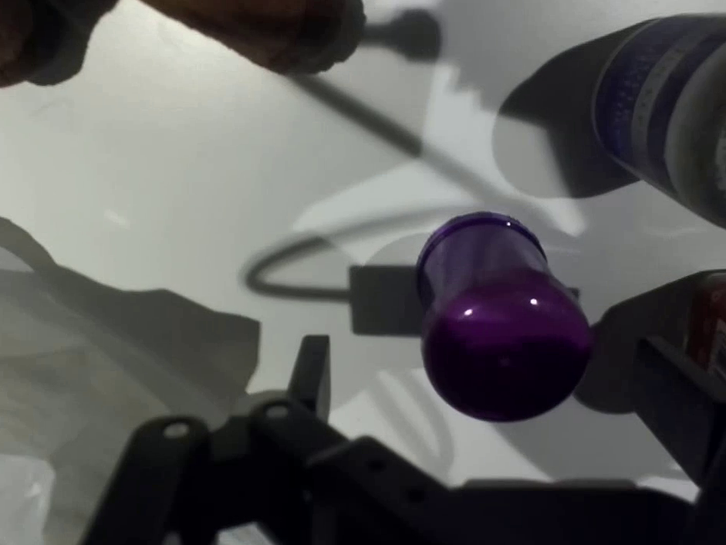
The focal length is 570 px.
For this photo, is the spot at x=400, y=88 or the purple container at x=508, y=337 closer to the camera?
=> The nearer one is the purple container at x=508, y=337.
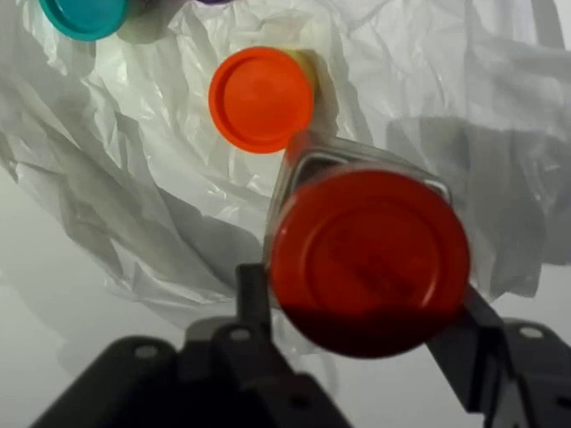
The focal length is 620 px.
For this photo, is the spot at x=439, y=67 or the red-capped spice jar at x=370, y=248 closer to the camera?
=> The nearer one is the red-capped spice jar at x=370, y=248.
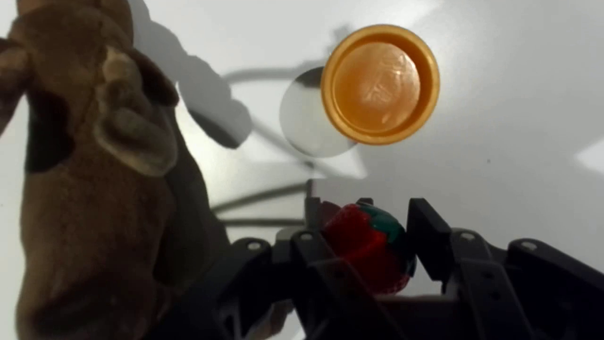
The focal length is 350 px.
For this photo, is the spot at x=423, y=56 or the spot at x=204, y=69 closer to the camera?
=> The nearer one is the spot at x=423, y=56.
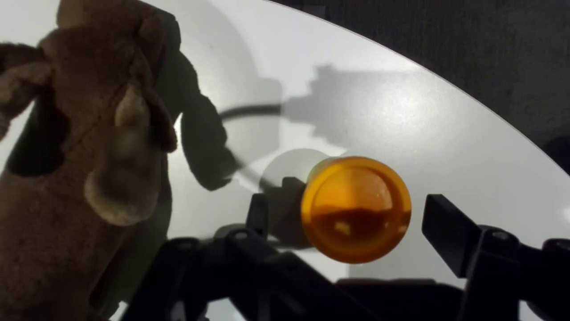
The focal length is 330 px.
For this photo, is the orange-lidded dough tub at x=356, y=210 or the spot at x=128, y=184 closer to the camera?
=> The nearer one is the spot at x=128, y=184.
